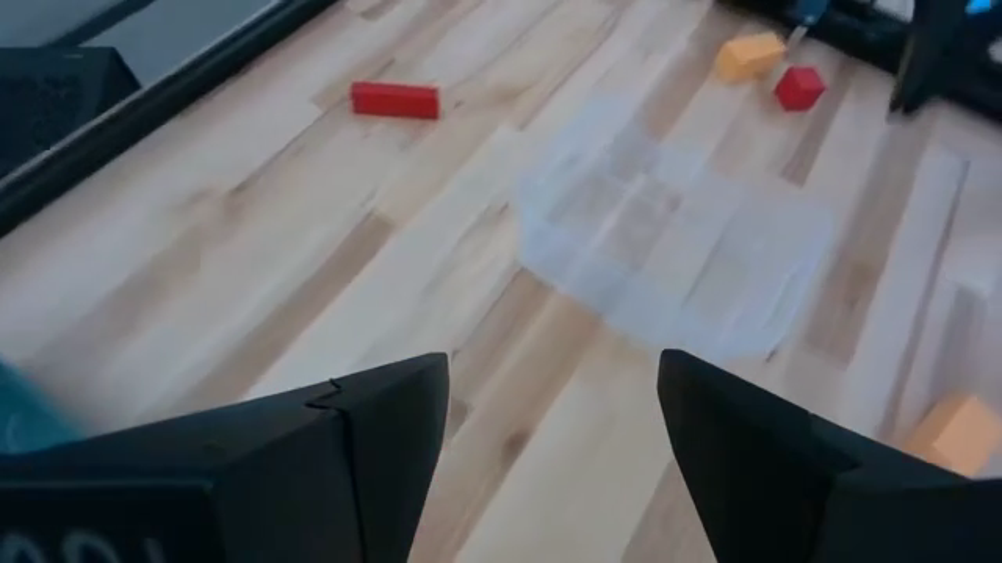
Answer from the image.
Guess the length of the orange-yellow block at pixel x=749, y=55. Use centimeters. Reply in plain English.
Tip to tip, the orange-yellow block at pixel x=749, y=55 measures about 6.9 cm.
Determine whether the orange-yellow block at pixel x=749, y=55 is wider than 2.8 cm.
yep
